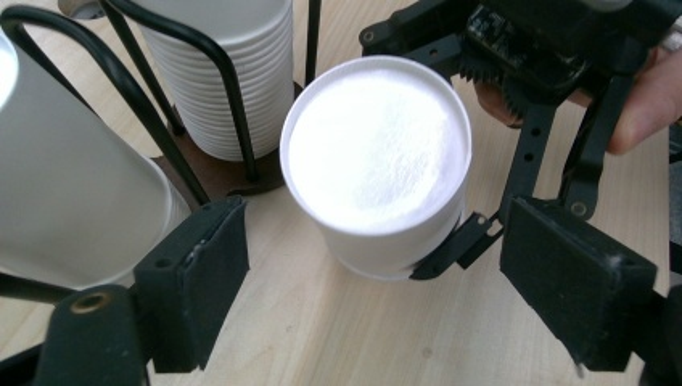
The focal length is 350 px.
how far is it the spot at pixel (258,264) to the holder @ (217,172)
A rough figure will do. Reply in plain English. Straight-line distance, the spot at pixel (258,264) to the holder @ (217,172): 7 cm.
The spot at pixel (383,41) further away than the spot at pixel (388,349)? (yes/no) no
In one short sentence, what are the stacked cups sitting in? The stacked cups are in a dark wire rack.
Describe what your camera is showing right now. A white cup stands on a light wooden surface between your black gripper fingers, with a second black gripper and part of a hand beside it and stacked white cups in a dark wire rack behind.
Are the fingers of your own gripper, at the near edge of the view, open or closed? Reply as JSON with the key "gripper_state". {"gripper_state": "open"}
